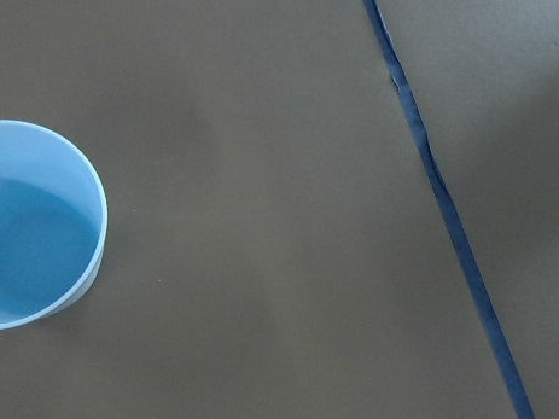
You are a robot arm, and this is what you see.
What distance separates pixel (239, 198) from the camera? 30.8 centimetres
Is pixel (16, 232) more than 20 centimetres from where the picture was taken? Yes
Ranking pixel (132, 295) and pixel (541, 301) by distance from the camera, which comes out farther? Pixel (541, 301)
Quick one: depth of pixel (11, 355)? 26.6 centimetres
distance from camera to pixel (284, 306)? 29.9 centimetres
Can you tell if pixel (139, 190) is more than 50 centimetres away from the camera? No
